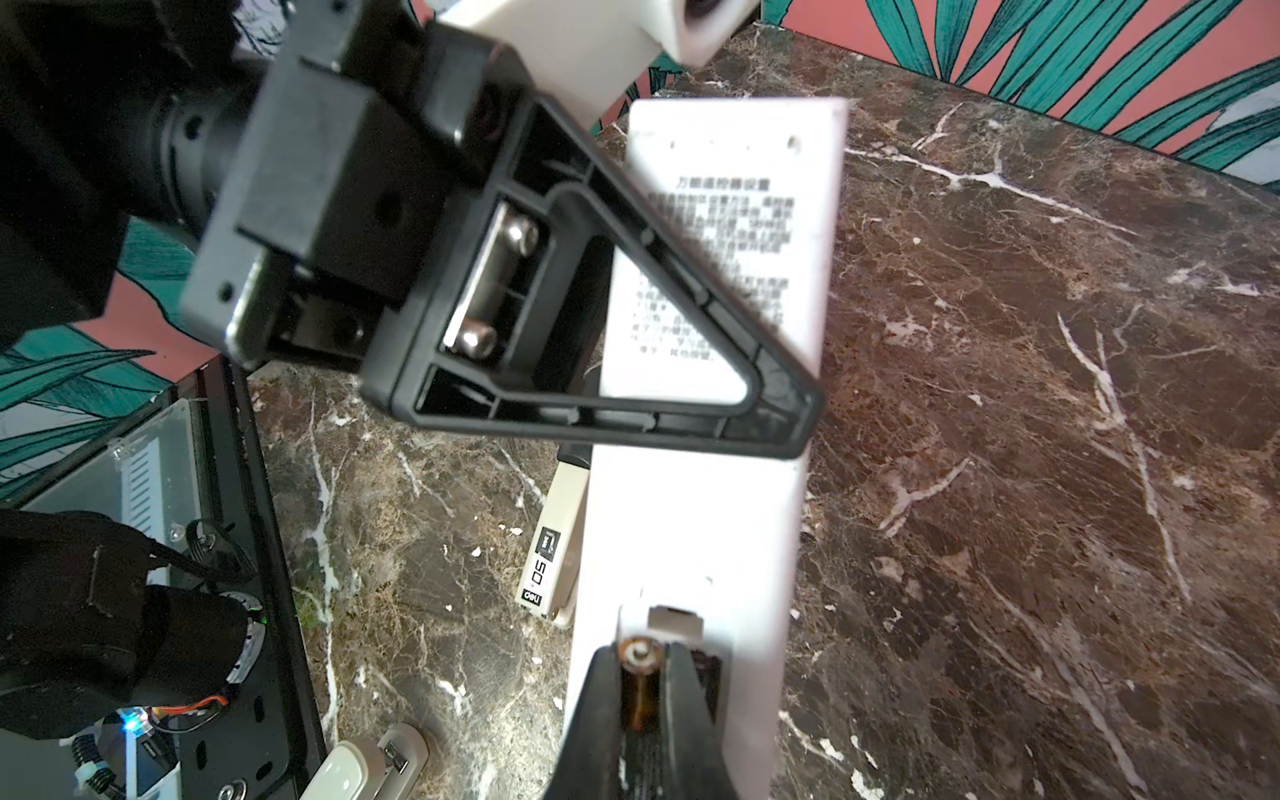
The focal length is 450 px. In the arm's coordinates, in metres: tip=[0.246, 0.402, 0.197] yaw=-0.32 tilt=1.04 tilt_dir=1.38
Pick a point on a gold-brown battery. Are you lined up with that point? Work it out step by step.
Gold-brown battery: pixel (639, 686)
Spot straight below the gripper: (700, 696)
Gap right in the image ≈ 0.004 m
Gap up in the image ≈ -0.003 m
Image right, in the arm's axes = (cos(yaw), sin(yaw)) = (cos(-0.32), sin(-0.32)) = (0.949, -0.315)
Image up, in the arm's axes = (-sin(yaw), cos(yaw)) = (0.315, 0.949)
Move = gap right × image right + gap up × image up = 0.004 × (0.949, -0.315) + (-0.003) × (0.315, 0.949) = (0.003, -0.004) m
Target = tip + move = (0.246, 0.402) + (0.003, -0.004) = (0.249, 0.398) m
Length of the move = √(0.003² + (-0.004)²) = 0.005 m
Lined up (within 0.02 m)? 0.005 < 0.02, so yes
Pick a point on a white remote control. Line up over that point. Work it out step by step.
White remote control: pixel (720, 264)
Spot straight below the gripper: (700, 696)
Gap right in the image ≈ 0.027 m
Gap up in the image ≈ 0.070 m
Image right, in the arm's axes = (cos(yaw), sin(yaw)) = (cos(-0.32), sin(-0.32)) = (0.949, -0.315)
Image up, in the arm's axes = (-sin(yaw), cos(yaw)) = (0.315, 0.949)
Move = gap right × image right + gap up × image up = 0.027 × (0.949, -0.315) + 0.070 × (0.315, 0.949) = (0.048, 0.058) m
Target = tip + move = (0.246, 0.402) + (0.048, 0.058) = (0.294, 0.460) m
Length of the move = √(0.048² + 0.058²) = 0.075 m
Already lined up (within 0.02 m)? 0.075 ≥ 0.02, so no
